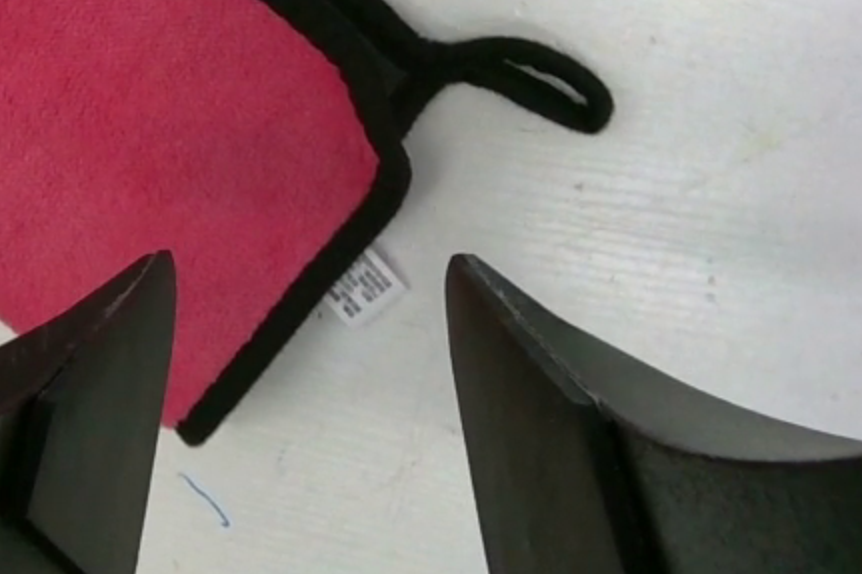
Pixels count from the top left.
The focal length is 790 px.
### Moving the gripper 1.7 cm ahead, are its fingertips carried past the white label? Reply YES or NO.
NO.

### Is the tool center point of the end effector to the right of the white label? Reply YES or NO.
NO.

